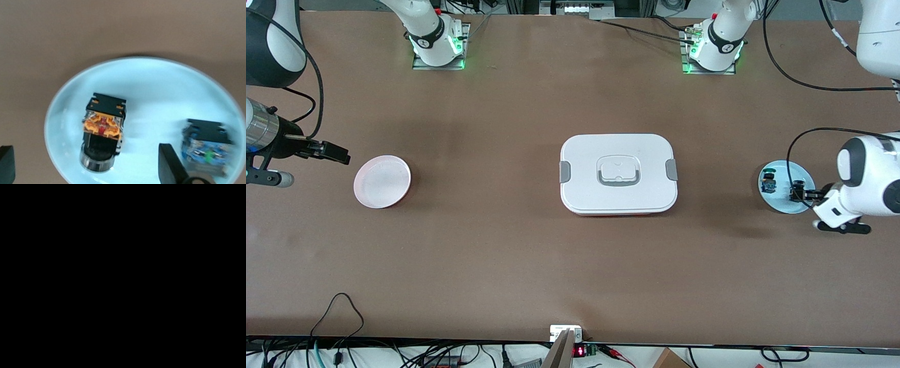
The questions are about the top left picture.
The breadth of the orange switch at pixel (103, 137) is about 1.4 inches.
The physical length of the orange switch at pixel (103, 137) comes to roughly 2.8 inches.
The light blue plate at pixel (151, 86) is at a depth of 8.7 inches.
